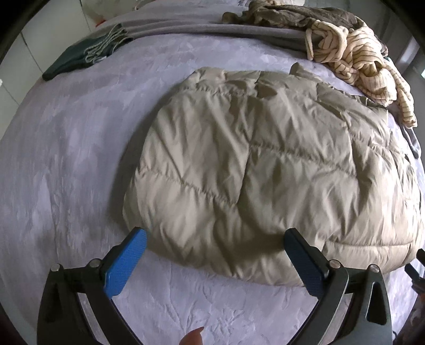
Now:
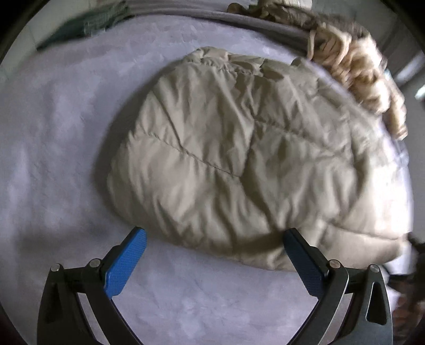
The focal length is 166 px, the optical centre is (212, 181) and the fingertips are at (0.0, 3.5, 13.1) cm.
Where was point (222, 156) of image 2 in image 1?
[219, 185]
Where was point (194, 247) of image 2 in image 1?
[198, 268]
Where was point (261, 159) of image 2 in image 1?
[256, 185]
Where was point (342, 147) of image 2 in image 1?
[343, 158]
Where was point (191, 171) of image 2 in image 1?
[192, 202]
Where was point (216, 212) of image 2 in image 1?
[214, 238]
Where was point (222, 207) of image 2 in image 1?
[220, 234]
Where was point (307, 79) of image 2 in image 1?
[305, 87]
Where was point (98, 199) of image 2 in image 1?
[116, 225]
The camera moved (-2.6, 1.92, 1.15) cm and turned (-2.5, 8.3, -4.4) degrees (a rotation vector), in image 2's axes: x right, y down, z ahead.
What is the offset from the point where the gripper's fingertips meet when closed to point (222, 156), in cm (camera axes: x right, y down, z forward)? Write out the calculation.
Match in image 1: (219, 185)
Lens distortion: small
Corrected for the turn = (219, 185) rotated by (2.5, -8.3, 4.4) degrees = (195, 177)
Disparity in x = 195 - 222 = -27 px
Pixels from centre = 195 - 212 = -17 px
Depth = (focal length · move right - pixels from centre · move ahead) / disparity = (166 · (-2.6) - (-17) · 1.15) / (-27) = (-431.6 - (-19.55)) / (-27) = -412.05 / (-27) = 15.3 cm
Right of the camera = (x - centre x) · depth / focal length = (222 - 212) · 15.3 / 166 = 0.9 cm
Down from the camera = (y - centre y) · depth / focal length = (156 - 181) · 15.3 / 166 = -2.3 cm
Offset = (right, down, depth) - fingertips = (0.9, -2.3, 15.3) - (0.0, 3.5, 13.1) = (0.9, -5.8, 2.2) cm
Would the fingertips close on that exact spot? no
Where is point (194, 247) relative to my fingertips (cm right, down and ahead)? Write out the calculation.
Match in image 1: (198, 268)
Lens distortion: large, but it mostly cancels out here
Corrected for the turn = (198, 268) rotated by (2.5, -8.3, 4.4) degrees = (167, 259)
Disparity in x = 167 - 194 = -27 px
Pixels from centre = 167 - 212 = -45 px
Depth = (focal length · move right - pixels from centre · move ahead) / disparity = (166 · (-2.6) - (-45) · 1.15) / (-27) = (-431.6 - (-51.75)) / (-27) = -379.85 / (-27) = 14.1 cm
Right of the camera ≈ -1.7 cm
Down from the camera ≈ 6.0 cm
Offset = (right, down, depth) - fingertips = (-1.7, 6.0, 14.1) - (0.0, 3.5, 13.1) = (-1.7, 2.5, 1.0) cm
Would the fingertips close on that exact spot? no
